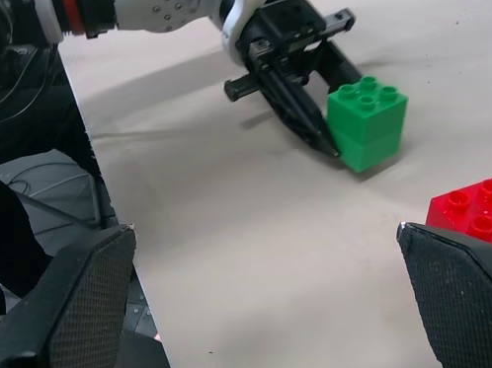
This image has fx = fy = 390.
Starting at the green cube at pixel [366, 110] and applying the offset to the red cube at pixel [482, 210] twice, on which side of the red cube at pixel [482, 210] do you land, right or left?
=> Right.
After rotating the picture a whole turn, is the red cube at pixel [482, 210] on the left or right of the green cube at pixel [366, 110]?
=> Right.
